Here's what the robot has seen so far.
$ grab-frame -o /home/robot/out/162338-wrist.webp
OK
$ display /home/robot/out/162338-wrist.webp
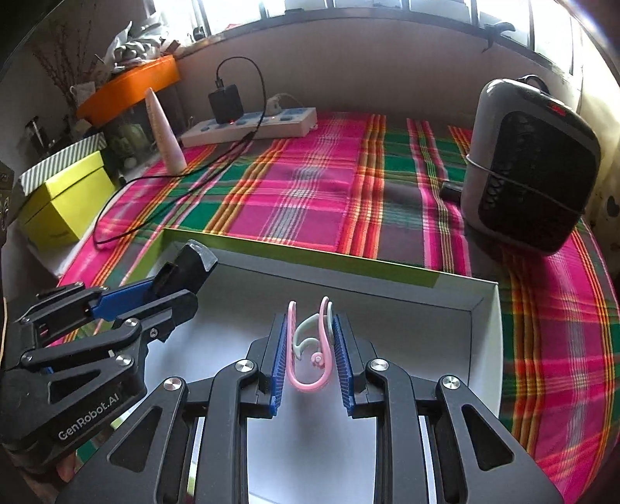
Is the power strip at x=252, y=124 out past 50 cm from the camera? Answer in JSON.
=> {"result": false}
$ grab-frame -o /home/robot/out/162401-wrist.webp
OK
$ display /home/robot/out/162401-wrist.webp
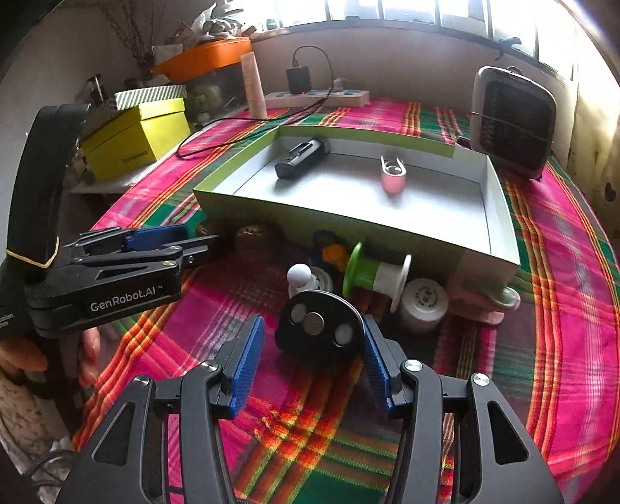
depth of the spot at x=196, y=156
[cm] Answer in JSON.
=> {"result_cm": 33.4}
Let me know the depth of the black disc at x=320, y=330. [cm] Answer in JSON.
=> {"result_cm": 10.9}
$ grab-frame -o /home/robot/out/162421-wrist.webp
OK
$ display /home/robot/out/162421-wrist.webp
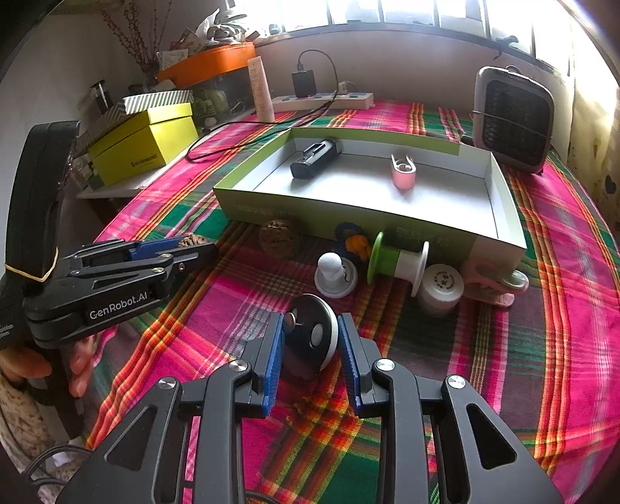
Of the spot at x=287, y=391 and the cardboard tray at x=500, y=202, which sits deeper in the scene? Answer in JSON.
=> {"result": "cardboard tray at x=500, y=202"}
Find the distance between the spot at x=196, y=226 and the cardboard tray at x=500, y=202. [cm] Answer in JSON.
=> {"result_cm": 28.6}
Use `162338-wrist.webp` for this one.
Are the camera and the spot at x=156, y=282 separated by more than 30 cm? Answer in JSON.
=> {"result": false}
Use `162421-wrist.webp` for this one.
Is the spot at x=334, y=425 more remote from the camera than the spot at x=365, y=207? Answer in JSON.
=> {"result": false}
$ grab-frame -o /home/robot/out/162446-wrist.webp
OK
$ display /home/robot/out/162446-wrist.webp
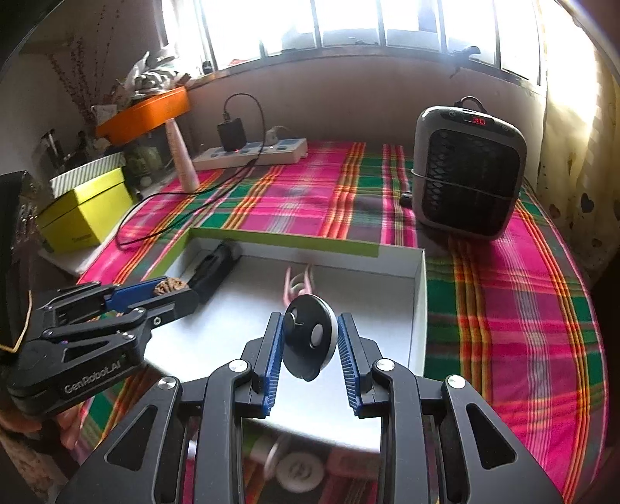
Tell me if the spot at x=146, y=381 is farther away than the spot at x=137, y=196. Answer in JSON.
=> {"result": false}
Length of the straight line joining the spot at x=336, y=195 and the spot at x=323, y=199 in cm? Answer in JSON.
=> {"result_cm": 1.8}
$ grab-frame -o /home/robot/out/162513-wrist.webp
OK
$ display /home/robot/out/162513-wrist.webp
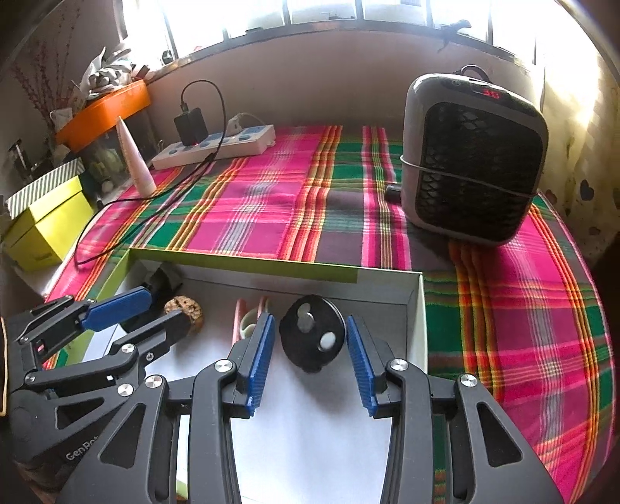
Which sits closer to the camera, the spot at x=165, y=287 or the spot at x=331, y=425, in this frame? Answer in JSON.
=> {"result": "spot at x=331, y=425"}
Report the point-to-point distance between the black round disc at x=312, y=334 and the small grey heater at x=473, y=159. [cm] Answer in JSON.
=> {"result_cm": 15.4}
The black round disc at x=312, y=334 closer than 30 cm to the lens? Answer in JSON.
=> {"result": true}
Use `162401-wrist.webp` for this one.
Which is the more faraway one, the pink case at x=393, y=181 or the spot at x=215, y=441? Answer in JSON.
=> {"result": "pink case at x=393, y=181"}
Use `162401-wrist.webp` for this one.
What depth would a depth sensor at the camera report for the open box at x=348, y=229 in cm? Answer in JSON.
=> {"result_cm": 13.7}
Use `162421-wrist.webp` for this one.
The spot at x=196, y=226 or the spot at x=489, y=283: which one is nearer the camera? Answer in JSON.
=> {"result": "spot at x=489, y=283"}
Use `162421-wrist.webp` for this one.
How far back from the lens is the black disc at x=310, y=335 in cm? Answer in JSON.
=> {"result_cm": 10.3}
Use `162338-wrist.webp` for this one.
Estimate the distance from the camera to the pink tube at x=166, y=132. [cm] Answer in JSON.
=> {"result_cm": 26.2}
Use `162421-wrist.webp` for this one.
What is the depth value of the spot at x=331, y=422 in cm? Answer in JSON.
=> {"result_cm": 9.7}
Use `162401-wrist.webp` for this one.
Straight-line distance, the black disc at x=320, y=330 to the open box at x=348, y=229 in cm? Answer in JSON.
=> {"result_cm": 6.1}
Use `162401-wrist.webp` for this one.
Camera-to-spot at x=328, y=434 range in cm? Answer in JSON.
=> {"result_cm": 9.2}
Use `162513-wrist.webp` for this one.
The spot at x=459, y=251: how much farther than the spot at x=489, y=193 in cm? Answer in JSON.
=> {"result_cm": 4.1}
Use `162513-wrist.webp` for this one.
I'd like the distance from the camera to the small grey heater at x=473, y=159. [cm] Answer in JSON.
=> {"result_cm": 12.3}
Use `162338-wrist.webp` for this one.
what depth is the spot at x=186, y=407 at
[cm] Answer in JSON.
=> {"result_cm": 6.1}
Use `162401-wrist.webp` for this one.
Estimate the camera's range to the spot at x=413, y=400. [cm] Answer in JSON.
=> {"result_cm": 6.1}
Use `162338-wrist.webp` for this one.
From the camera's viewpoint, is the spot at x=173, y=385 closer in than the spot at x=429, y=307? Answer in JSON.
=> {"result": true}
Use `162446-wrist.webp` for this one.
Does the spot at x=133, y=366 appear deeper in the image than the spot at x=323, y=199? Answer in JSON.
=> {"result": false}
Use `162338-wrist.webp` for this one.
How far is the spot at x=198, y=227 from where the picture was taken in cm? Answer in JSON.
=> {"result_cm": 21.8}
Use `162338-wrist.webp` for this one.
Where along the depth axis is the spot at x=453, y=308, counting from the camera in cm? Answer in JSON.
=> {"result_cm": 13.2}
